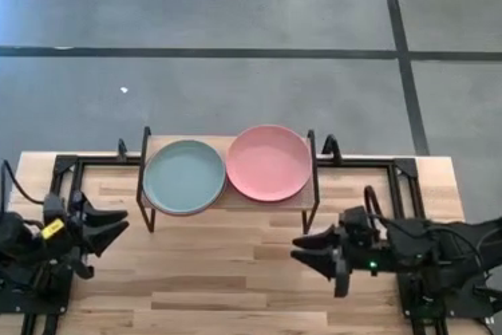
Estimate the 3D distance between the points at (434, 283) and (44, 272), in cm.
83.5
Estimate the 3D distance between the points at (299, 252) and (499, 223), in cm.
32.8
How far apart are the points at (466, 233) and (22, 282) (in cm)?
84.9
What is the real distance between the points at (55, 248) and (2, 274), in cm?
24.5
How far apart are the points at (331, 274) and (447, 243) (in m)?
0.191
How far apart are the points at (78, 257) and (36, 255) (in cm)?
11.1
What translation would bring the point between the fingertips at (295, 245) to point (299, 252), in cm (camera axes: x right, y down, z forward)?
0.3, 1.1, -2.1
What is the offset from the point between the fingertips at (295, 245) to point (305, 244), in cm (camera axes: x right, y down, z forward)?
2.1, -0.2, 1.1
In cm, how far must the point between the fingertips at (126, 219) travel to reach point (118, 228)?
2.5
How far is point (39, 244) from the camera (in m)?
0.736
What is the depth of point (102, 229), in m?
0.738
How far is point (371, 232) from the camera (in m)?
0.652
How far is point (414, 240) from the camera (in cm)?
61.7
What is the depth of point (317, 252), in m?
0.713
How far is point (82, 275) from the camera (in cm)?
70.2
